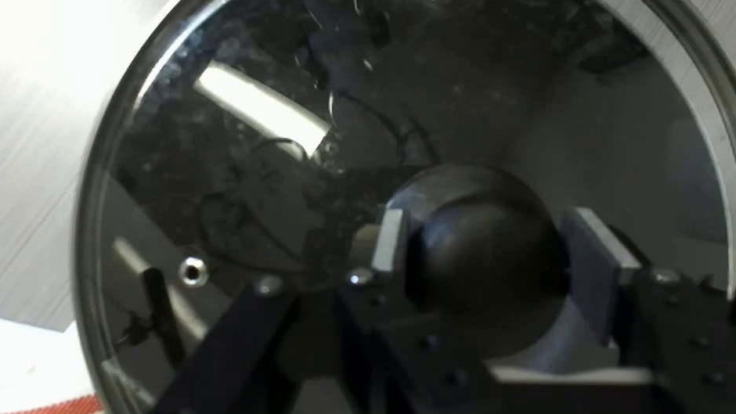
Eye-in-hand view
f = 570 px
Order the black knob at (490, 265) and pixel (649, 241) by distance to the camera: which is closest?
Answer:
The black knob at (490, 265).
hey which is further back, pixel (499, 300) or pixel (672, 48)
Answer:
Pixel (672, 48).
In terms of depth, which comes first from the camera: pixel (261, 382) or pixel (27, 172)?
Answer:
Pixel (261, 382).
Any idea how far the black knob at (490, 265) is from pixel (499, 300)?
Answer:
~1.0 centimeters.
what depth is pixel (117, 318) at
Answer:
~19.9 centimeters.
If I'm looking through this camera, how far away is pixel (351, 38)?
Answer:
~19.7 centimeters.
